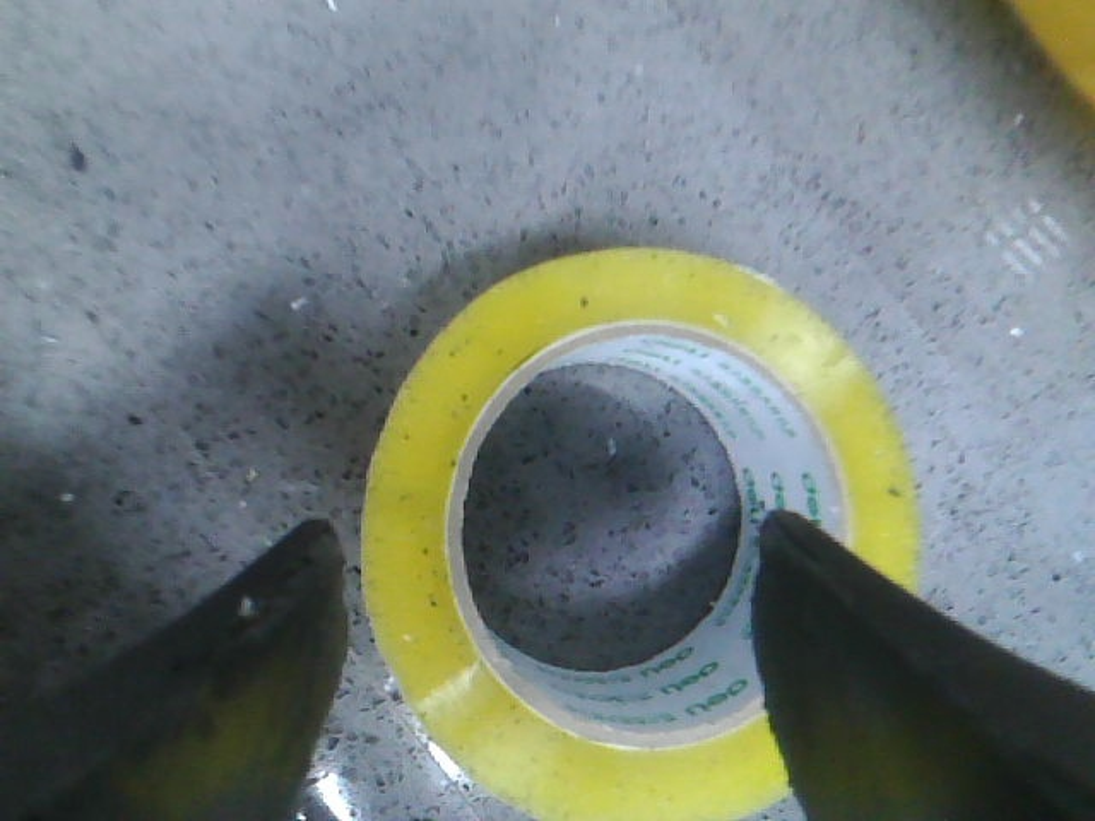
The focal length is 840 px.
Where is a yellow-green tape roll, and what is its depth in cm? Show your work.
Location: (662, 739)
Opposite edges: (478, 779), (778, 288)
Size in the image = sqrt((778 - 478)**2 + (779 - 288)**2) = 575 px
Actual size ~ 10.9 cm
Distance = focal length * actual size / size in the image = 840 * 10.9 / 575 = 15.9 cm
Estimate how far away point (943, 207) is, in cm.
23.3
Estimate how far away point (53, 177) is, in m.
0.190
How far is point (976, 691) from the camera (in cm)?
7.0
